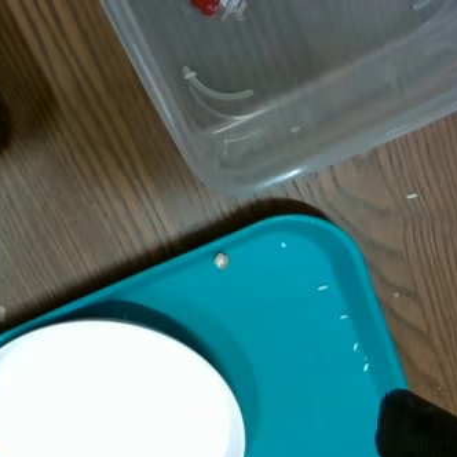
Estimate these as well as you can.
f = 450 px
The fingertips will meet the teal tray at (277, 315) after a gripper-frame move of 0.070 m right, 0.090 m down and 0.166 m forward.
